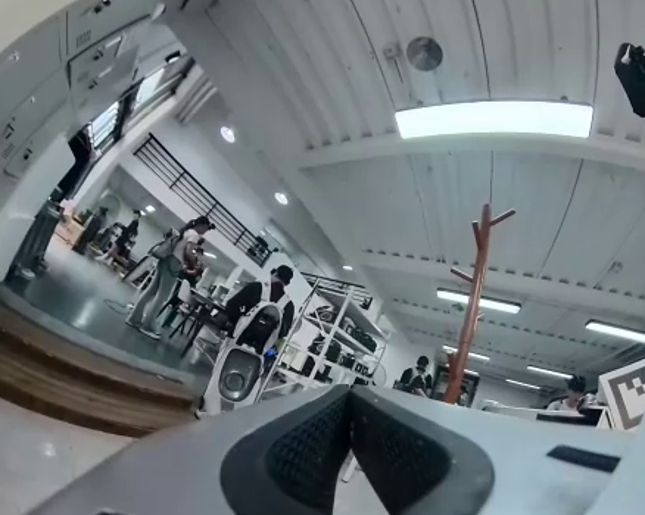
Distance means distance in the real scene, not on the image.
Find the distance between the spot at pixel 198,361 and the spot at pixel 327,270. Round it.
~518 cm.
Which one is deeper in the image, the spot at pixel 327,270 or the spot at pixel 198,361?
The spot at pixel 327,270.
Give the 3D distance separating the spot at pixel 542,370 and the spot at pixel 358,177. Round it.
~576 cm.
